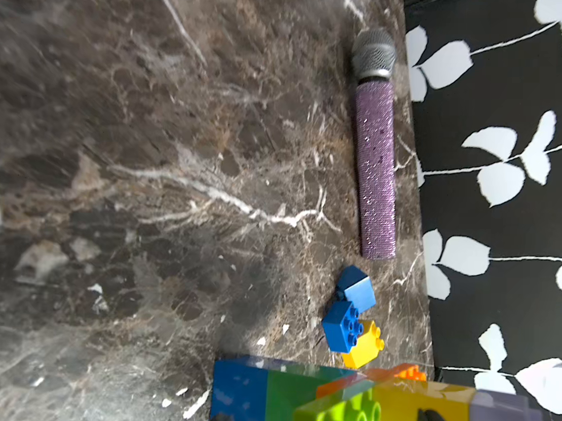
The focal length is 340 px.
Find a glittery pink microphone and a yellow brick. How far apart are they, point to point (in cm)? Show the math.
Glittery pink microphone: at (374, 49), depth: about 36.8 cm
Yellow brick: at (401, 396), depth: about 12.6 cm
Difference in the image plane: about 24.2 cm
Depth difference = 36.8 - 12.6 = 24.2 cm
Total distance = sqrt(difference in the image plane^2 + depth difference^2) = sqrt(24.2^2 + 24.2^2) = 34.2 cm
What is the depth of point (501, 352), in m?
0.689
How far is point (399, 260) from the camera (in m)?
0.520
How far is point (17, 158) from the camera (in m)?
0.123
